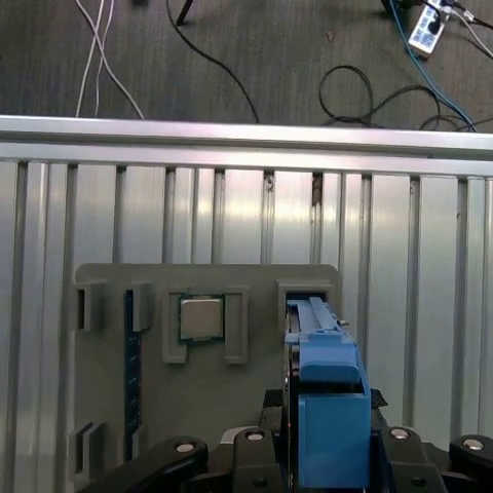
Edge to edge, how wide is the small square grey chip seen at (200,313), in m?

Approximately 0.032 m.

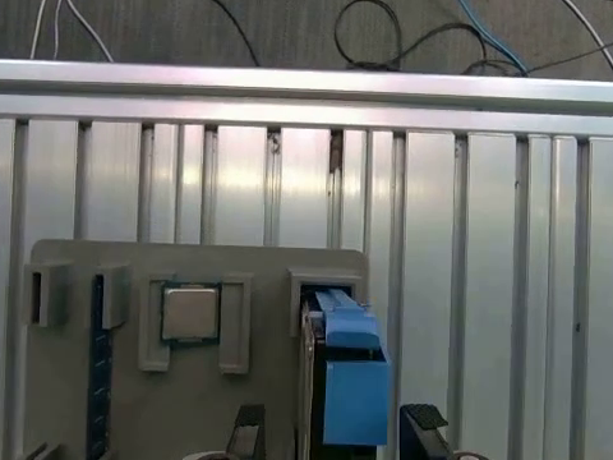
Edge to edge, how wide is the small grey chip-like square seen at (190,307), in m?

Approximately 0.031 m.

